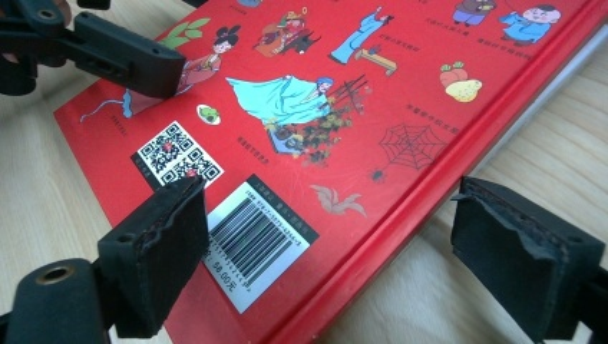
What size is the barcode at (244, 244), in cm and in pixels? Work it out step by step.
Physical size: about 1.6 cm
Endpoints: (230, 258), (269, 220)
Size in the image = sqrt((269 - 230)^2 + (258 - 220)^2) = 54 px
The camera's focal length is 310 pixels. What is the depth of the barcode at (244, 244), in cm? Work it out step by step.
Distance from the camera = focal length * physical size / size in the image = 310 * 1.6 / 54 = 9.2 cm
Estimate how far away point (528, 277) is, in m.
0.063
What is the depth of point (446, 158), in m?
0.091
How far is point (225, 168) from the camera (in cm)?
11.0
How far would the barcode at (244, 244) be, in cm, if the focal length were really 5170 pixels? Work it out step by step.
Distance from the camera = focal length * physical size / size in the image = 5170 * 1.6 / 54 = 153.2 cm
